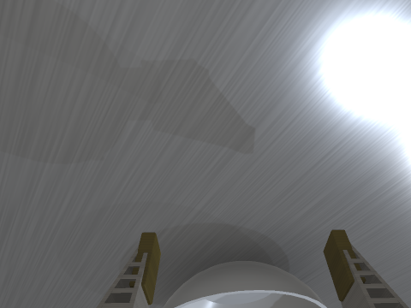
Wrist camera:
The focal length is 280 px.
Order pixel (289, 243) and pixel (72, 183) by distance to the camera: which is closest?
Answer: Pixel (72, 183)
So how far away from us is the bowl at (241, 283) in this picture? Report lengths in cm.
Answer: 17.4 cm
Depth to pixel (283, 218), please. Report lengths in cm.
Answer: 18.9 cm
I'm trying to tell which is farther from the camera, pixel (160, 31) or pixel (104, 204).
Answer: Pixel (104, 204)
Give the depth of pixel (338, 306) relative to the camera. Report lengths in cm.
Answer: 27.9 cm
distance from camera to pixel (53, 303)? Report lengths in cm.
Answer: 25.9 cm
Distance between pixel (104, 204) and the bowl at (241, 283) please
Report lengths in cm.
Answer: 9.8 cm
